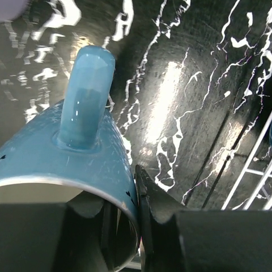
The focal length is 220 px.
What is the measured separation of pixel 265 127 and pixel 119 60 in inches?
6.28

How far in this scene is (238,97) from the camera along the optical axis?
0.23 meters

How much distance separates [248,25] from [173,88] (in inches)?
3.34

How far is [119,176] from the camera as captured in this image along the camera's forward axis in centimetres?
9.5

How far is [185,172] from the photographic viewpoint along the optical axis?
0.27 metres

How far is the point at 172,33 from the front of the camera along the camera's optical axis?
0.20 metres

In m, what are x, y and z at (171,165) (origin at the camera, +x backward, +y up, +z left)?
(-0.261, -0.035, -0.041)

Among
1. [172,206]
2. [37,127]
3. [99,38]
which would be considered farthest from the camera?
[99,38]

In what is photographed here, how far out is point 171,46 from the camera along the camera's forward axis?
0.21 metres

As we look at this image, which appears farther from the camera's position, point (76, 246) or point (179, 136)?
point (179, 136)

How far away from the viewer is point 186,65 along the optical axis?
0.701 ft

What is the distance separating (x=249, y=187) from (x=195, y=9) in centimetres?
21.2

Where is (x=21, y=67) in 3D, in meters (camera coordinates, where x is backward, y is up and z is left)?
(-0.212, 0.066, 0.112)

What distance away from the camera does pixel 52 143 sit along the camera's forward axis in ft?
0.30

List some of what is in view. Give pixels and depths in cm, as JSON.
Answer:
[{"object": "teal mug", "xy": [52, 153], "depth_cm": 8.7}]

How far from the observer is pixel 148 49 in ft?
0.68

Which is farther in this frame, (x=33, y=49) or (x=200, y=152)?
(x=200, y=152)
